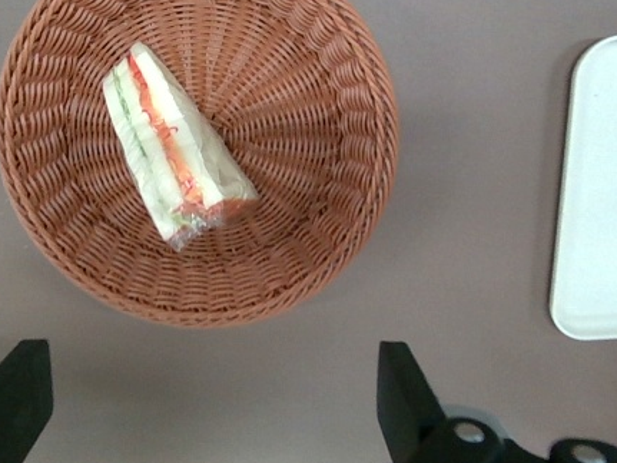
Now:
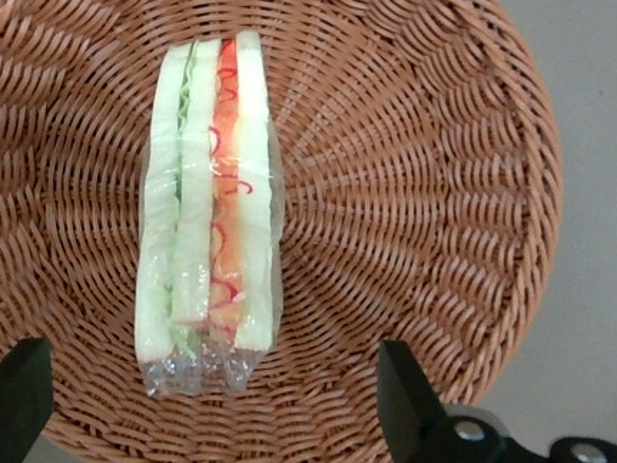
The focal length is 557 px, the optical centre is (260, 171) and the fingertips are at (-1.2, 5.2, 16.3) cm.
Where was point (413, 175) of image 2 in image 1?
[307, 90]
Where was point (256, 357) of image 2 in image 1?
[219, 208]
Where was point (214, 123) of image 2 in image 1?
[142, 107]
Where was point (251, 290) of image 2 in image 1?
[198, 176]
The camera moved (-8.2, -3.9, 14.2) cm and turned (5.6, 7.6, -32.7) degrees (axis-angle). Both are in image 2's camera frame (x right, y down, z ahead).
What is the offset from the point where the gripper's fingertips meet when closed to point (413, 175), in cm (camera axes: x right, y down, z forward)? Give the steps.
Match in image 1: (307, 90)
Lens distortion: small
Without the rotation = (307, 90) rotated by (-5.6, -7.6, 32.7) degrees = (258, 160)
Shift in x = 258 - 413 = -155 px
Pixels from centre = 258 - 260 = -2 px
Depth = (focal length × move right - pixels from centre × move ahead) / shift = (557 × (-8.2) - (-2) × 14.2) / (-155) = (-4567.4 - (-28.4)) / (-155) = -4539 / (-155) = 29.3 cm
Right of the camera = (x - centre x) × depth / focal length = (413 - 260) × 29.3 / 557 = 8.0 cm
Down from the camera = (y - centre y) × depth / focal length = (175 - 171) × 29.3 / 557 = 0.2 cm
From the fingertips = (right, down, depth) - fingertips = (8.0, 0.2, 29.3) - (-1.2, 5.2, 16.3) = (9.2, -5.0, 13.0) cm
Between the fingers? no
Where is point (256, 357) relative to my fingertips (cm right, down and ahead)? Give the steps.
Match in image 1: (219, 208)
Lens distortion: small
Without the rotation = (219, 208) rotated by (-5.6, -7.6, 32.7) degrees = (117, 212)
Shift in y = 212 - 357 = -145 px
Pixels from centre = 212 - 171 = 41 px
Depth = (focal length × move down - pixels from centre × move ahead) / shift = (557 × (-3.9) - 41 × 14.2) / (-145) = (-2172.3 - 582.2) / (-145) = -2754.5 / (-145) = 19.0 cm
Right of the camera = (x - centre x) × depth / focal length = (256 - 260) × 19.0 / 557 = -0.1 cm
Down from the camera = (y - centre y) × depth / focal length = (357 - 171) × 19.0 / 557 = 6.3 cm
From the fingertips = (right, down, depth) - fingertips = (-0.1, 6.3, 19.0) - (-1.2, 5.2, 16.3) = (1.1, 1.1, 2.7) cm
Between the fingers? no
